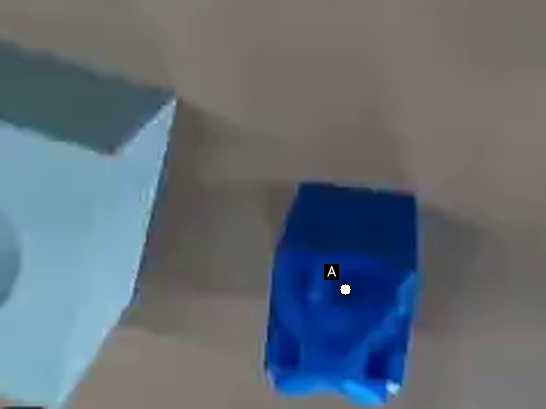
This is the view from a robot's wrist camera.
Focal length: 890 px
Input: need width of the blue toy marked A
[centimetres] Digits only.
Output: 4.5
